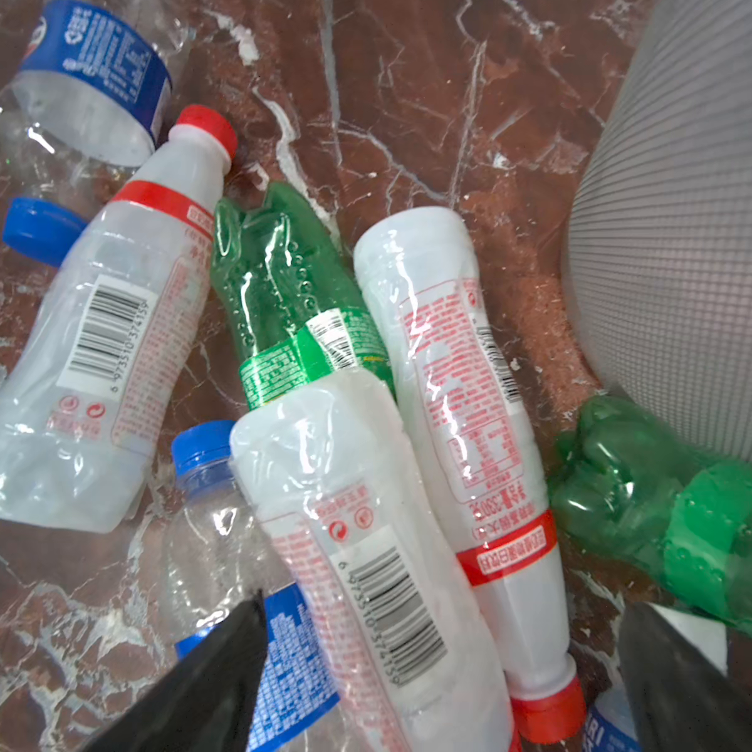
Q: If someone meant to list the green bottle near <731, 536> and the blue-capped bottle near <79, 108> from right to left but mistakenly went left to right, which would they name first, the green bottle near <731, 536> or the blue-capped bottle near <79, 108>?
A: the blue-capped bottle
Q: In a 180-degree rotated copy of this photo, is the gripper to the right of the green bottle near <731, 536>?
A: yes
